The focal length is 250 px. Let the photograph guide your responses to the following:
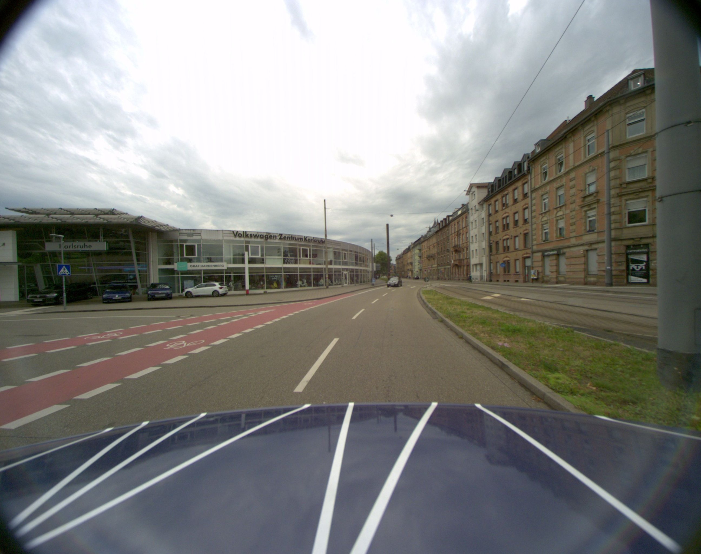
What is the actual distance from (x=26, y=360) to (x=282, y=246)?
25334mm

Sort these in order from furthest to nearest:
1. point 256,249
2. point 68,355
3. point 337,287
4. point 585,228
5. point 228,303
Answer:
point 337,287, point 256,249, point 585,228, point 228,303, point 68,355

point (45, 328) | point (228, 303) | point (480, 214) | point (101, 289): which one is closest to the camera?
point (45, 328)

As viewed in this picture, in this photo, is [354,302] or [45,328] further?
[354,302]

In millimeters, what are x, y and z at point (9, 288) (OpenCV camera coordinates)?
(-29770, 747, 21378)

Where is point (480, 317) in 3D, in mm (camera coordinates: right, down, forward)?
(4519, 1310, 8646)

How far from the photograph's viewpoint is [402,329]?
7650mm

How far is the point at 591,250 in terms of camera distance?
74.4ft

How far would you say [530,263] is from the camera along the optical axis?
1276 inches

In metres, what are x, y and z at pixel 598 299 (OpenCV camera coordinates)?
(14.01, 1.13, 14.01)

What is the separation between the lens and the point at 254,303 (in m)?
19.4

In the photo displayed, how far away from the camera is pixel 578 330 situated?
22.7ft

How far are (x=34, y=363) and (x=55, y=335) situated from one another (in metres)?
5.11

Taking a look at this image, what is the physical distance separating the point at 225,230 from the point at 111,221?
361 inches

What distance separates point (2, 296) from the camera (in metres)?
23.4

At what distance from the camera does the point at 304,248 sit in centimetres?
3289

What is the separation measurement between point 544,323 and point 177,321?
14.6 metres

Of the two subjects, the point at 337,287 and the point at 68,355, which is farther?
the point at 337,287

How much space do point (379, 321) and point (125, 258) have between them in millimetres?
51535

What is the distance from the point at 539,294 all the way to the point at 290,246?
27075 millimetres

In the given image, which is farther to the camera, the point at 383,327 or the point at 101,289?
the point at 101,289

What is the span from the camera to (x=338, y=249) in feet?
132

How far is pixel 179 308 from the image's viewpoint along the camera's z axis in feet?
55.8
